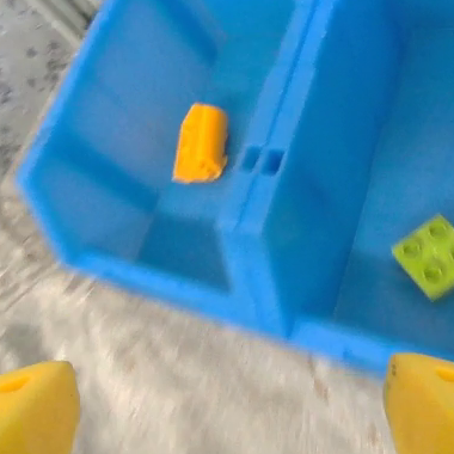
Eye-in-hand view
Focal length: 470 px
Determine if the end effector, advanced 20 centimeters along its pointing direction, would still be short of the small green brick.
no

Sideways move to line up with the small green brick, please. Use cm.
10.5 to the right

